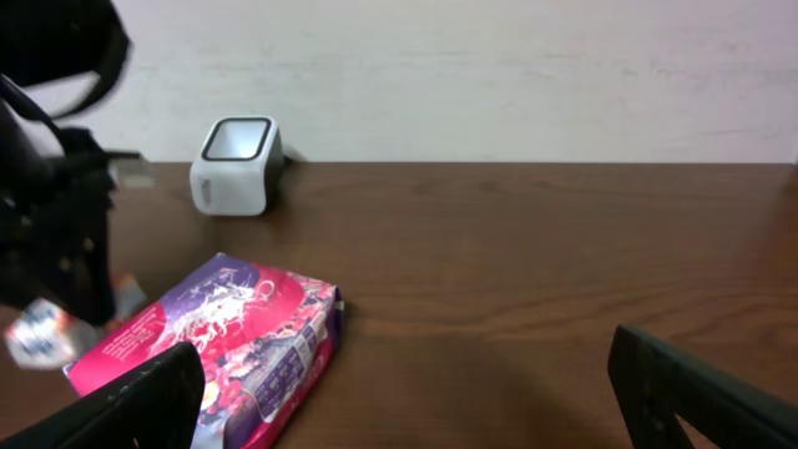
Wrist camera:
How far to the left or right of where the gripper is pointing is the red-and-purple snack packet? Use a full sentence. The left-right offset of the red-and-purple snack packet with respect to the end effector is 0.09 metres left.
From the fingertips, how far forward (along the gripper axis) is the red-and-purple snack packet? Use a full sentence. Moving straight along its axis, the tool tip reaches the level of the red-and-purple snack packet after 0.14 metres.
